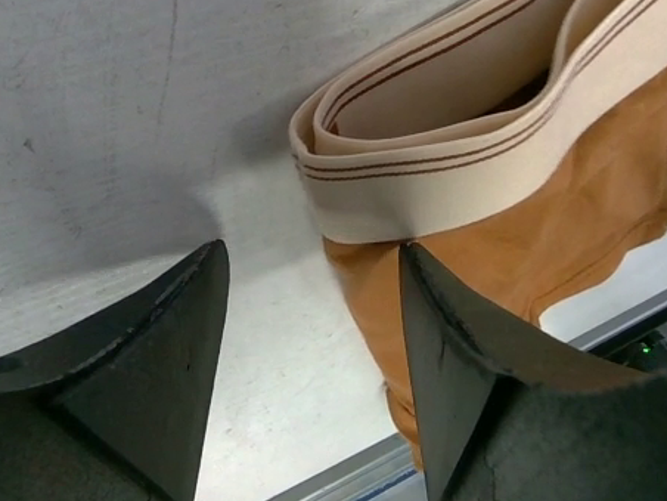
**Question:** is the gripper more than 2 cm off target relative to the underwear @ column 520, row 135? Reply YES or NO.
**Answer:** YES

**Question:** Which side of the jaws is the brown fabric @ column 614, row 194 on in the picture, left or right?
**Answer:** right

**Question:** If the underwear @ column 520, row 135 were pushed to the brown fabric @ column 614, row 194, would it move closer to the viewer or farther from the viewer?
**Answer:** farther

